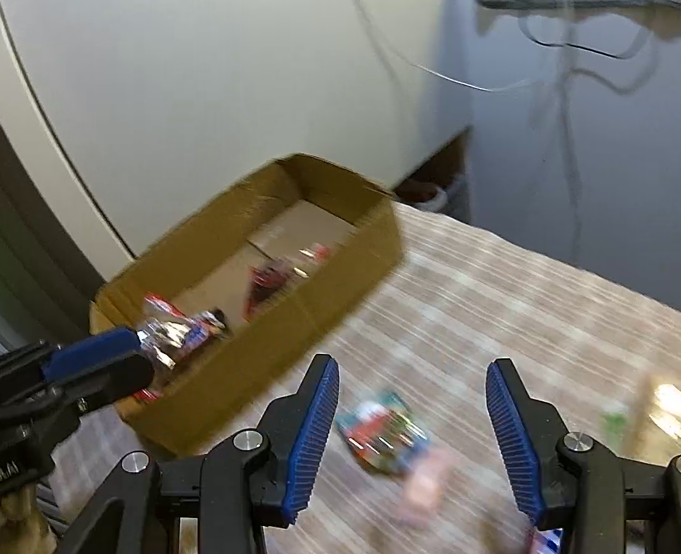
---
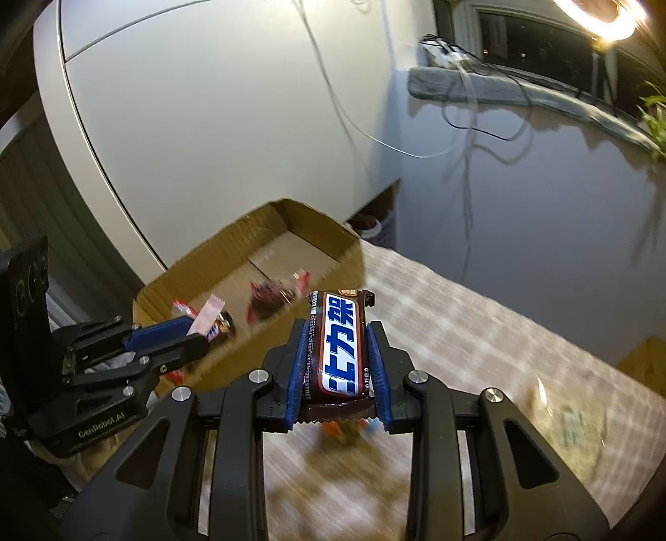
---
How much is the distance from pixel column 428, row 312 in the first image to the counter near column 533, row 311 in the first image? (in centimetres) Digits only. 7.7
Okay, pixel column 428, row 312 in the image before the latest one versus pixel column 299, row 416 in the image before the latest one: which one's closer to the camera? pixel column 299, row 416 in the image before the latest one
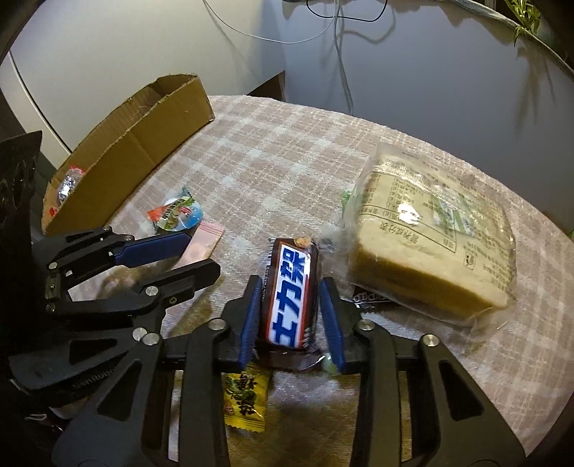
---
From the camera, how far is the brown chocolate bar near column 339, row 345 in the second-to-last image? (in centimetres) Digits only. 10.7
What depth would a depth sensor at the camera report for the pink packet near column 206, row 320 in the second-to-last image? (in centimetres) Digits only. 16.4
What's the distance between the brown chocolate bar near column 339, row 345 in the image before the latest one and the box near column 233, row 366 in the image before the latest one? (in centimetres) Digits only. 14.2
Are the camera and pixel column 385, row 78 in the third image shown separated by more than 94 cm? No.
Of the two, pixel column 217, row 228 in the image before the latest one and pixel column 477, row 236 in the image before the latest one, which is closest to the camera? pixel column 217, row 228 in the image before the latest one
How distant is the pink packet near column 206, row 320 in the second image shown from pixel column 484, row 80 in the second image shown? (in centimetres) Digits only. 61.3
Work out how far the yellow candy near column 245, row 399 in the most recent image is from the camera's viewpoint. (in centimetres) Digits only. 9.1
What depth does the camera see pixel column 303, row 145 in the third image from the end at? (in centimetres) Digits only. 48.0
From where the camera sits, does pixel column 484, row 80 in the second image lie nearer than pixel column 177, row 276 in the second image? No.
